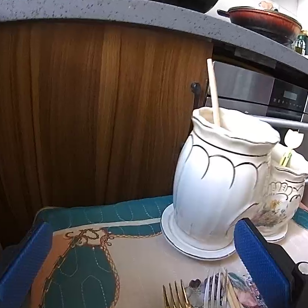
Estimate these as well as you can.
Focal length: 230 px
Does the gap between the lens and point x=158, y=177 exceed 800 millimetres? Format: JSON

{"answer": false}

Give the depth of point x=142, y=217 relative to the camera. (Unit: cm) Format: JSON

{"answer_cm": 28.1}

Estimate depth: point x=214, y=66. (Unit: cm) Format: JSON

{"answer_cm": 43.2}

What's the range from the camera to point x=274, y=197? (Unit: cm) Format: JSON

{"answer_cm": 21.7}

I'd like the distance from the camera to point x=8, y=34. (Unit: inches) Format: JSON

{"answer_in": 10.8}

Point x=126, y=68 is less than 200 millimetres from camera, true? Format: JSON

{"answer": false}

